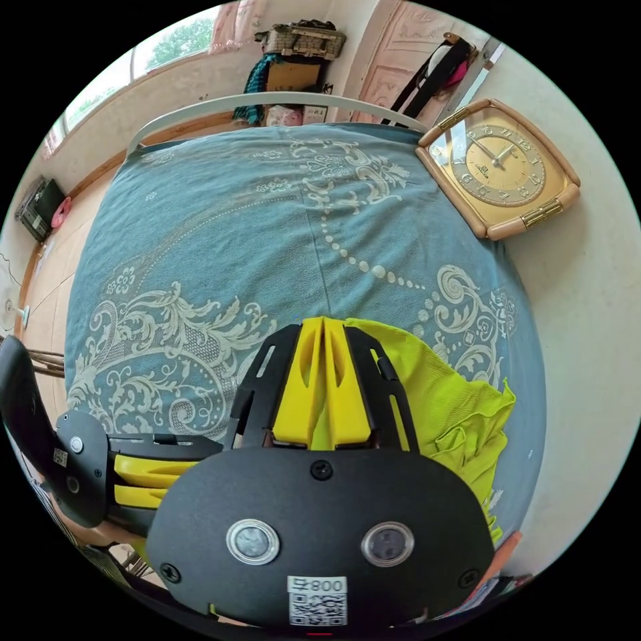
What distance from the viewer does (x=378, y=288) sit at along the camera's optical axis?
0.265 m

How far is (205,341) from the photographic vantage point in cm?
20.3

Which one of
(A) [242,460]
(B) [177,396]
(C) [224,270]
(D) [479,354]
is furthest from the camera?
(D) [479,354]

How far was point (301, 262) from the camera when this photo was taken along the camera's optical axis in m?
0.253

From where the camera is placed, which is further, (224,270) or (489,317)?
(489,317)

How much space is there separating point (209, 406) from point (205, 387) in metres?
0.024

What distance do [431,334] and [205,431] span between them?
339 mm

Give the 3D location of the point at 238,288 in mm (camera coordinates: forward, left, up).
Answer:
(227, 112, 50)

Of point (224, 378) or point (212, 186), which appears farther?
point (212, 186)

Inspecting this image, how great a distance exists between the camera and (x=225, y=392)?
19.4cm

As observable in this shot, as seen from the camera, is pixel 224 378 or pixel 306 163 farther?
pixel 306 163

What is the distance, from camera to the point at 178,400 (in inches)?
7.02

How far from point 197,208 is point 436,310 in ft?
1.453

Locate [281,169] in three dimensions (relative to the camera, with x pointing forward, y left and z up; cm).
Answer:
(29.8, 8.6, 31.7)

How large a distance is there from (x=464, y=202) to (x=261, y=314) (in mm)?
589

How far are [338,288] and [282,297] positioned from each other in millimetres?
76

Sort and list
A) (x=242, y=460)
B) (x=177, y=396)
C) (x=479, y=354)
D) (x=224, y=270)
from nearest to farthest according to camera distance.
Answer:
(x=242, y=460) → (x=177, y=396) → (x=224, y=270) → (x=479, y=354)

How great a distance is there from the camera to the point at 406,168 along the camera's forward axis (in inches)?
15.22

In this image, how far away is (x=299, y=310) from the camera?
9.28 inches

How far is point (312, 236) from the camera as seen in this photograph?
267mm

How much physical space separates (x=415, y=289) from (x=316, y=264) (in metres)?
0.163

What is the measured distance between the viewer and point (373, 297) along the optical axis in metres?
0.260

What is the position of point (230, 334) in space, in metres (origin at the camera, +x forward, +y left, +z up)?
(0.212, 0.114, -0.010)
